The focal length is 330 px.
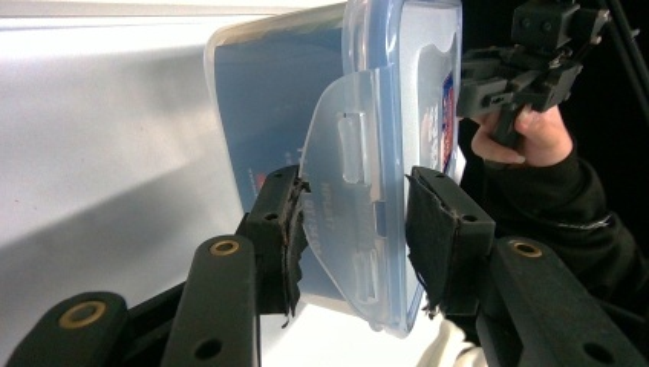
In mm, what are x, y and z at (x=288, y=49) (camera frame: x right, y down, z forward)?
(-11, -42, 103)

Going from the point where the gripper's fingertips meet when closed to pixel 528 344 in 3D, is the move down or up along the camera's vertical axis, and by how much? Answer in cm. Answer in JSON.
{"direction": "down", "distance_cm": 1.9}

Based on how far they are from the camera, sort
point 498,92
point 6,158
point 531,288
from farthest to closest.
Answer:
point 498,92
point 6,158
point 531,288

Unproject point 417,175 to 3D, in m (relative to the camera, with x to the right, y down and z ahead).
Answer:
(0.029, -0.003, 0.104)

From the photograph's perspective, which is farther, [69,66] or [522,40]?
[522,40]

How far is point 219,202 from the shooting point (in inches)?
5.82

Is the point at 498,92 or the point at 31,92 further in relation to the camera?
the point at 498,92

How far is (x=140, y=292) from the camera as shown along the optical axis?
11.3 cm

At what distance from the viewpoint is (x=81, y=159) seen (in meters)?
0.12

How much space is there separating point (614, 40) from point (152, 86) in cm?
123.2

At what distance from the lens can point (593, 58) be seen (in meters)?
0.97

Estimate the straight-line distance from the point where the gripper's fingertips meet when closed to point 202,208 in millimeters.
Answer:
69

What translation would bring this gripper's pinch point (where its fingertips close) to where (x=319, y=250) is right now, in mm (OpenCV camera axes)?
(-12, 18, 12)

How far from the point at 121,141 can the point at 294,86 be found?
73 mm

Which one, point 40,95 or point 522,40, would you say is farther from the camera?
point 522,40

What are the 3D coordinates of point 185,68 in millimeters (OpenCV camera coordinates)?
(-70, -58, 166)

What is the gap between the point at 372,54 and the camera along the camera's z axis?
87 millimetres

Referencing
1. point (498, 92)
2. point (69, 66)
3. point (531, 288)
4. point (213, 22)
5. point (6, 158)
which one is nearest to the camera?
point (531, 288)

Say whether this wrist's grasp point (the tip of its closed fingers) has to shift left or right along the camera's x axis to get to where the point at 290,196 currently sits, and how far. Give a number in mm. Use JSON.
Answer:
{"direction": "left", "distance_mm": 19}

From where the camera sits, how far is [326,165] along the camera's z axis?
104 millimetres

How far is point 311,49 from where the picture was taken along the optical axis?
9.7 cm

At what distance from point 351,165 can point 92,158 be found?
9.3 centimetres

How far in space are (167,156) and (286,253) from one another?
3.42 inches

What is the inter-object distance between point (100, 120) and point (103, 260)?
0.175ft

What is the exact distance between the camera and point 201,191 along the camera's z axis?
0.15 m

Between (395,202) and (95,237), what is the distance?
0.10 m

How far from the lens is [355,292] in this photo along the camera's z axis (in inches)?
4.90
